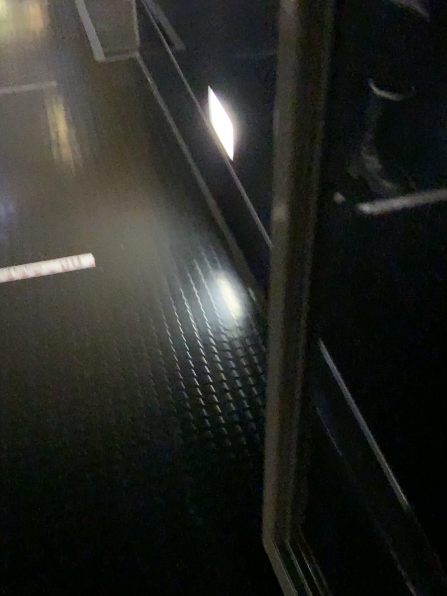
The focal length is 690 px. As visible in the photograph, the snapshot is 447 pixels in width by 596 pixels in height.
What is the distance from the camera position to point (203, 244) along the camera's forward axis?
2170mm

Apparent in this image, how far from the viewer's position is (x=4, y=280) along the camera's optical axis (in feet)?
6.67

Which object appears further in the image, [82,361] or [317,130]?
[82,361]

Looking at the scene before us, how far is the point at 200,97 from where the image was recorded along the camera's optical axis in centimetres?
233

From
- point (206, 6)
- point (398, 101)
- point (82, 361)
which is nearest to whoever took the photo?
point (398, 101)

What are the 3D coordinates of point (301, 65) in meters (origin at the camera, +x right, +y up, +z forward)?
(0.07, 0.22, 0.65)

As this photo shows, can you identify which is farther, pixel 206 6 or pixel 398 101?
pixel 206 6

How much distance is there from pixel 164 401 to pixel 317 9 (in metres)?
1.15

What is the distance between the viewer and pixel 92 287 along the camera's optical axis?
2001mm

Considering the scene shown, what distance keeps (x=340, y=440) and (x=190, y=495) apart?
665 mm

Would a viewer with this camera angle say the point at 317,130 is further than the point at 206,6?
No

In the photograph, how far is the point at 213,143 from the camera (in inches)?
84.7

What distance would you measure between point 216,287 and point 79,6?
2866mm

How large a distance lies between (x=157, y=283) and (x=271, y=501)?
102cm

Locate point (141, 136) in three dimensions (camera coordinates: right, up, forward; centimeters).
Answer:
(-33, 65, 282)

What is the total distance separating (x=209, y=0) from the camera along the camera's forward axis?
2.14m

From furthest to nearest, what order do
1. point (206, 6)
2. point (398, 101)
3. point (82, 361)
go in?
1. point (206, 6)
2. point (82, 361)
3. point (398, 101)

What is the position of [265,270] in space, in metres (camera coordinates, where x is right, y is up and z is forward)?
(0.11, 0.07, 1.79)

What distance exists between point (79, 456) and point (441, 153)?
1081 mm

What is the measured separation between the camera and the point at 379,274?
0.67 metres

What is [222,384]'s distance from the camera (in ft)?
5.44

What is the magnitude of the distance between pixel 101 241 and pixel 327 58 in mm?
1629

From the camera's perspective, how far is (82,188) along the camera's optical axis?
8.23 feet
